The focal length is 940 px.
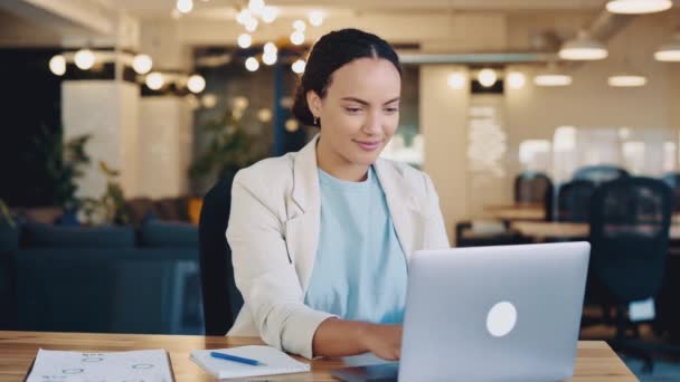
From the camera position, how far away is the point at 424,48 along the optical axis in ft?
41.5

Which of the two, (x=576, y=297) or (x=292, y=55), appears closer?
(x=576, y=297)

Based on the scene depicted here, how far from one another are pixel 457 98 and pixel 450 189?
124 cm

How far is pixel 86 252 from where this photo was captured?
17.2ft

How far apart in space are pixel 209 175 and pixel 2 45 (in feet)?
11.7

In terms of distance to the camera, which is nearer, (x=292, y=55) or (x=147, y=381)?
(x=147, y=381)

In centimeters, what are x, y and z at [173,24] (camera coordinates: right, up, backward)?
(-232, 233, -1315)

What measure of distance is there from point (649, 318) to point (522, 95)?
7.17 meters

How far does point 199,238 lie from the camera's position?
225cm

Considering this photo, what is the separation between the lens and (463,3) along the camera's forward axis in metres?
10.6

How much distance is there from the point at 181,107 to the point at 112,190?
2.94m

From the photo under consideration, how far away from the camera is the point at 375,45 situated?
83.4 inches

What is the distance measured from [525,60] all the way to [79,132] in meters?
5.59

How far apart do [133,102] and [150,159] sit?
1435 mm

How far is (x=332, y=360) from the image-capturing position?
176 centimetres

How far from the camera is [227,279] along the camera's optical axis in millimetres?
2223

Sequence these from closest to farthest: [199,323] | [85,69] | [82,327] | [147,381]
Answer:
[147,381], [199,323], [82,327], [85,69]

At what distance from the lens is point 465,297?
1.47 m

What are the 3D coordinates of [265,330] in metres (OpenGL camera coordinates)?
(-0.15, -0.28, -1.89)

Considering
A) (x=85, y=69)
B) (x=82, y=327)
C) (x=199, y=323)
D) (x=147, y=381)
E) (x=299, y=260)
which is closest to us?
(x=147, y=381)

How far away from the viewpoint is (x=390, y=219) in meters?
2.19

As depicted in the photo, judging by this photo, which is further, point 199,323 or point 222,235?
point 199,323

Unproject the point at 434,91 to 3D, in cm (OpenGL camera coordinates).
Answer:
(129, 137, -1288)
